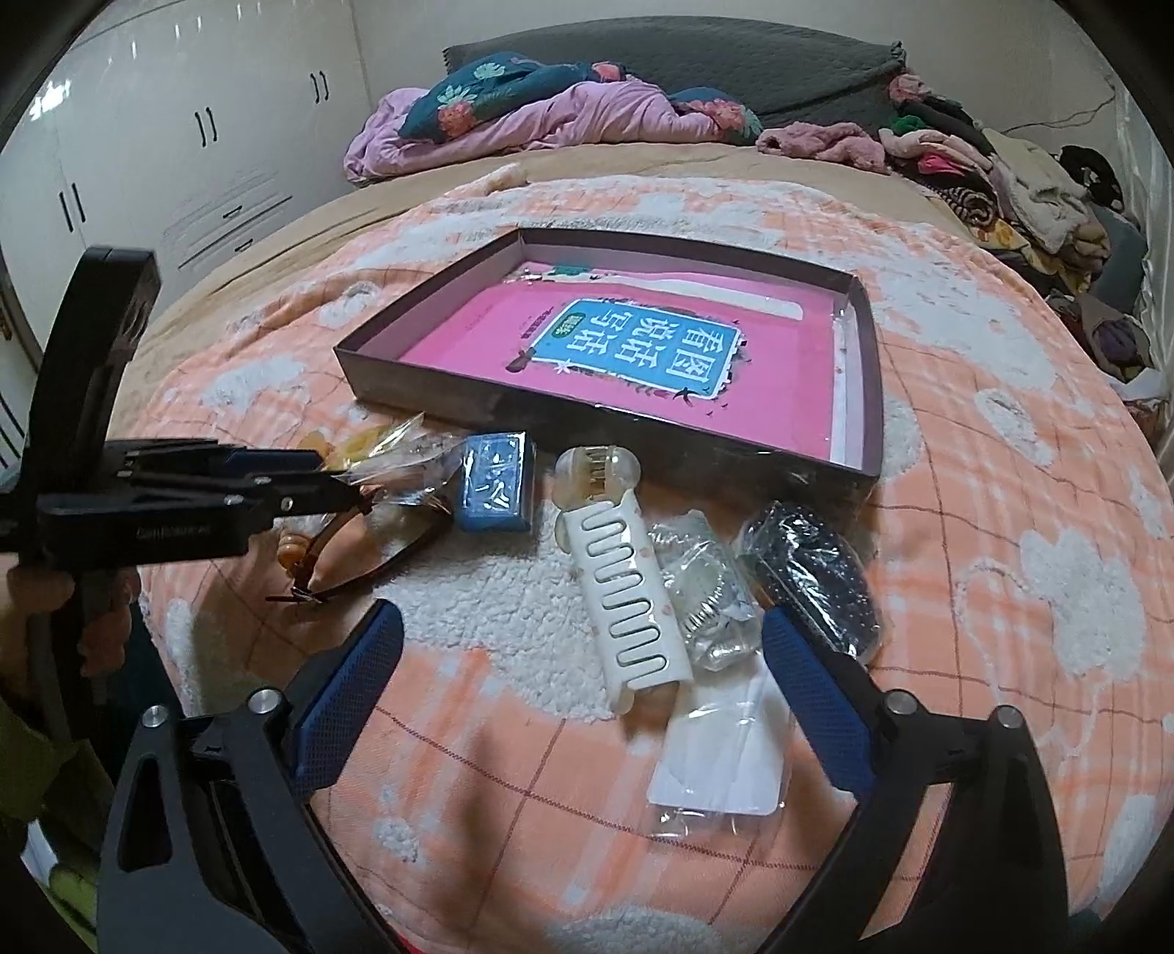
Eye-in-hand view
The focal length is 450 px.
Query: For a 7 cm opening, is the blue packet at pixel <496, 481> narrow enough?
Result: Yes
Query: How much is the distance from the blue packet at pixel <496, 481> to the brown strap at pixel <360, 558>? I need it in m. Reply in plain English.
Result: Measured in 3D, the distance from the blue packet at pixel <496, 481> to the brown strap at pixel <360, 558> is 0.079 m.
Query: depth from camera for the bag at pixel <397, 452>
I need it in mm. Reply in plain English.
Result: Looking through the camera, the bag at pixel <397, 452> is about 191 mm away.
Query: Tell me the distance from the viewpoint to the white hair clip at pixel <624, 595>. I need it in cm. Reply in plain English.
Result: From the lens, the white hair clip at pixel <624, 595> is about 14.1 cm away.
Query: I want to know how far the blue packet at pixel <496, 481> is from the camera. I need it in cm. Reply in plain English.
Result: Measured from the camera, the blue packet at pixel <496, 481> is 18.9 cm away.
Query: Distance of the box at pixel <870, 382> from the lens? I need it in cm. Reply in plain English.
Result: The range from the camera to the box at pixel <870, 382> is 19.6 cm.
